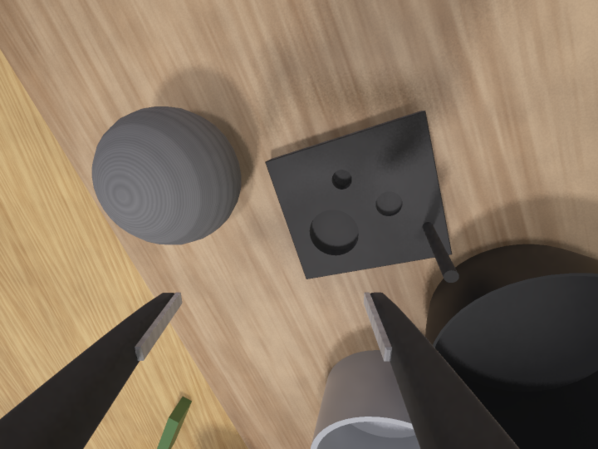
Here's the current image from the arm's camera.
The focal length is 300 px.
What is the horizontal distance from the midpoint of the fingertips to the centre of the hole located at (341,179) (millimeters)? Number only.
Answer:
28
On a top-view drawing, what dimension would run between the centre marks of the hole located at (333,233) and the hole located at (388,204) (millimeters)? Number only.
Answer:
35
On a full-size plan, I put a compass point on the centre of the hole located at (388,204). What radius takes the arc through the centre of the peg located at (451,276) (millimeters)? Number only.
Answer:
24
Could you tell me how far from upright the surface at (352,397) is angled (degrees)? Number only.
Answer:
3
